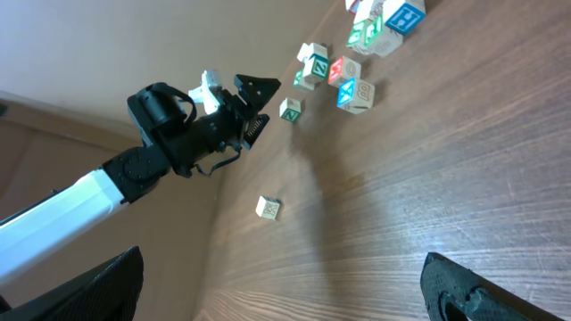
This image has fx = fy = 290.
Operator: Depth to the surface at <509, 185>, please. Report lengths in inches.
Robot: roughly 7.1 inches
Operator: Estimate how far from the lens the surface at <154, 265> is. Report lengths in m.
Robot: roughly 0.910 meters
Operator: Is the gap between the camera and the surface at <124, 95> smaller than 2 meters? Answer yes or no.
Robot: yes
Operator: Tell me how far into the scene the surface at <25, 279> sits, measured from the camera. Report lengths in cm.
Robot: roughly 76.7 centimeters
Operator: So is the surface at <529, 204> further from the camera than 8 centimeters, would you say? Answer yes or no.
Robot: yes
